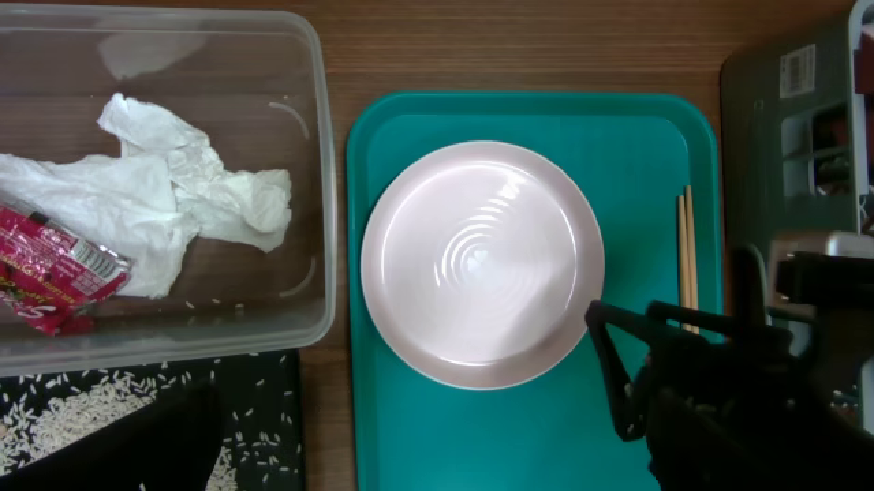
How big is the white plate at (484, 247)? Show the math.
True size ~ 18.7 cm
Edge pixels: (482, 142), (482, 389)
Size in pixels = 389 - 142 = 247 px
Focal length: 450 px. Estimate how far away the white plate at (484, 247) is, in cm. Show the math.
Distance from the camera = focal length * true size / size in pixels = 450 * 18.7 / 247 = 34.1 cm
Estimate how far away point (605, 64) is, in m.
0.373
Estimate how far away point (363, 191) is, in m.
0.339
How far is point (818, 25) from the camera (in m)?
0.309
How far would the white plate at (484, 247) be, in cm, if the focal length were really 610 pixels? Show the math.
Distance from the camera = focal length * true size / size in pixels = 610 * 18.7 / 247 = 46.2 cm
